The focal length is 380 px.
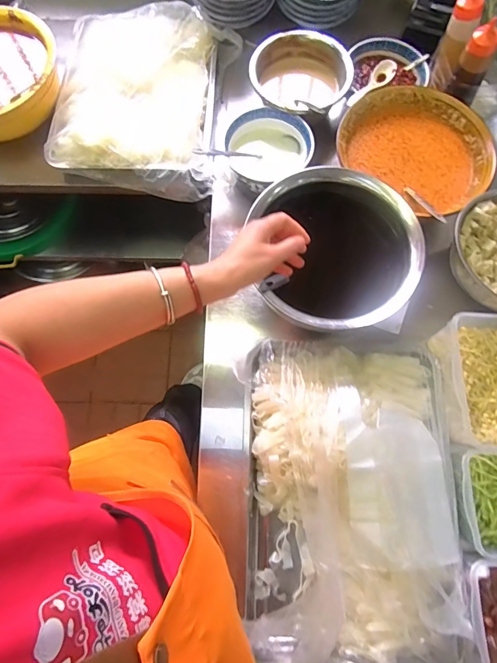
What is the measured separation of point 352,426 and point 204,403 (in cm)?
26.6

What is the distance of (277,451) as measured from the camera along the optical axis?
2.026 ft

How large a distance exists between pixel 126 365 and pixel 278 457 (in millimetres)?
1038

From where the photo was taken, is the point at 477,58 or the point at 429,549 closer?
the point at 429,549

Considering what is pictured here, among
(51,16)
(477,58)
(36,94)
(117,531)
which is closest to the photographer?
(117,531)

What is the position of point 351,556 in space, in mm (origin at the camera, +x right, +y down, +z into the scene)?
(157, 341, 580)

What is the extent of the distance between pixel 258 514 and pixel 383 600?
0.22 metres

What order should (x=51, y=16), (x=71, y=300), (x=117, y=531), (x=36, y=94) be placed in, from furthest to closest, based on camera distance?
(x=51, y=16)
(x=36, y=94)
(x=71, y=300)
(x=117, y=531)

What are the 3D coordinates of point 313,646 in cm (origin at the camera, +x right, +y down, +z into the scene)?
(8.6, 41.7, 50.8)

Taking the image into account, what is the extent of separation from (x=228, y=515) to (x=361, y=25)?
4.224 ft

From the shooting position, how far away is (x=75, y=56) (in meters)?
0.87

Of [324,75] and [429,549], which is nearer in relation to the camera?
[429,549]

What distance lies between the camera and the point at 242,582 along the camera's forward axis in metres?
0.58

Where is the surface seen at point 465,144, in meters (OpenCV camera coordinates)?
(0.424, -0.365, 0.749)

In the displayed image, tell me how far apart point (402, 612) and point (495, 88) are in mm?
985

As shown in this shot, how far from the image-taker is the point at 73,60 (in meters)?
0.87

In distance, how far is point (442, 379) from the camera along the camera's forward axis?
655 mm

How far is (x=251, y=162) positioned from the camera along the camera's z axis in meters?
0.78

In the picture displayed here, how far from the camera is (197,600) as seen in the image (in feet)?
0.77

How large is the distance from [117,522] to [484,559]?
0.57m

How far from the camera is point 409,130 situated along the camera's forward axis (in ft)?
2.51

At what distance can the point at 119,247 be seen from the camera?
4.110 ft

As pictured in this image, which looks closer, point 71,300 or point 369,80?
point 71,300
